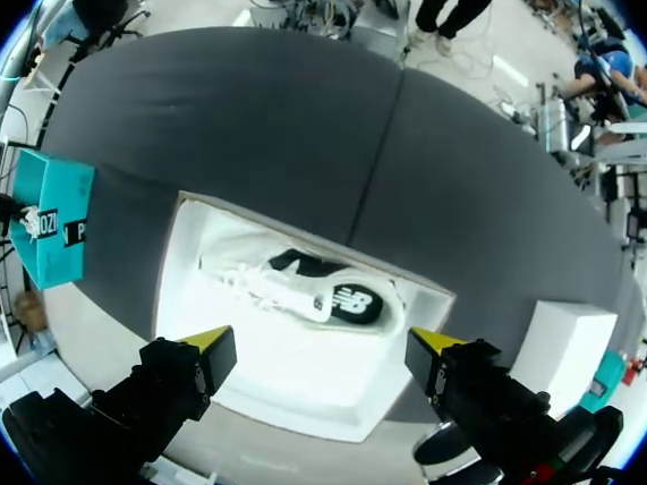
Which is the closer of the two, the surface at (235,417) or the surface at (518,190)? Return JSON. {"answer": "surface at (518,190)"}
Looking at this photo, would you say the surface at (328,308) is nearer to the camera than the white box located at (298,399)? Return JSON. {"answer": true}
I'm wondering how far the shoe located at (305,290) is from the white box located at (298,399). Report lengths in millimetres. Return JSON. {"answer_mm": 253}
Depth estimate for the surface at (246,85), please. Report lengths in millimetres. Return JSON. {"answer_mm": 342}
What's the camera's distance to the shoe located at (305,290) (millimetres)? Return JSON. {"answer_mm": 277}
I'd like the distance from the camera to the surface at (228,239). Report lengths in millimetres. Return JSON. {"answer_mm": 334}
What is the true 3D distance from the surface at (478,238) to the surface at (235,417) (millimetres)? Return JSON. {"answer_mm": 628}
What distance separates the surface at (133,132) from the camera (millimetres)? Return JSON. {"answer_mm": 347}
